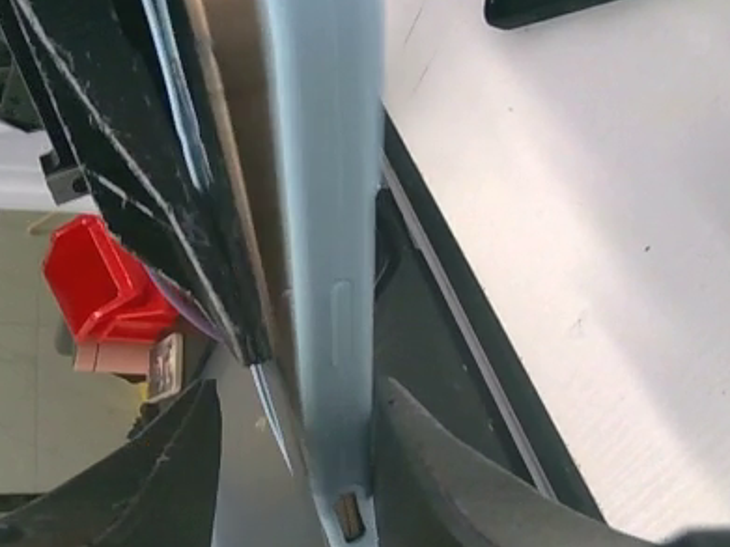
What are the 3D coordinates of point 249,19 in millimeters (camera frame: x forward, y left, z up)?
(79, 13, 27)

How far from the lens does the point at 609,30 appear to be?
0.36 metres

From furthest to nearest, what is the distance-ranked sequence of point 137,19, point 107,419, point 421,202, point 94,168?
1. point 107,419
2. point 421,202
3. point 94,168
4. point 137,19

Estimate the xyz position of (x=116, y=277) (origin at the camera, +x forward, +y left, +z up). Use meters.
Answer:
(0.852, 0.298, -0.004)

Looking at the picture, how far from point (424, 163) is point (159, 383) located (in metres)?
0.57

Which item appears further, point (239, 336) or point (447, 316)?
point (447, 316)

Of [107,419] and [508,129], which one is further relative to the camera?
[107,419]

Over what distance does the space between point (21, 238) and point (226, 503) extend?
2.80m

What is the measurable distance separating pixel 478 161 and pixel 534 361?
12.7cm

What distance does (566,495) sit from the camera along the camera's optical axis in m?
0.35

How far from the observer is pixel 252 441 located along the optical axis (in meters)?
0.71

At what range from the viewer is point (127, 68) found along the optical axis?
0.570 ft

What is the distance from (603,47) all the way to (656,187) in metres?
0.08

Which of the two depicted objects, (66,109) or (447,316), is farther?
(447,316)

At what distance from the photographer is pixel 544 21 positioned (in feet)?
1.31

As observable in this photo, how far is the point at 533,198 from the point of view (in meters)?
0.39

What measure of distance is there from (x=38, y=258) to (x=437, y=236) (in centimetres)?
305.3

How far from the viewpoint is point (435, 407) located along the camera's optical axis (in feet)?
1.45

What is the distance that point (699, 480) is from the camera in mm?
291

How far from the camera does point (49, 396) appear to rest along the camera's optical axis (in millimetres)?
2757

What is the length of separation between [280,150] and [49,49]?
0.381ft

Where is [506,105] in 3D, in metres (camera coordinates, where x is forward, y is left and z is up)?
(0.420, -0.078, 0.094)

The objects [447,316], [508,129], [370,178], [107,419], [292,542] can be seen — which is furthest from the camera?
[107,419]
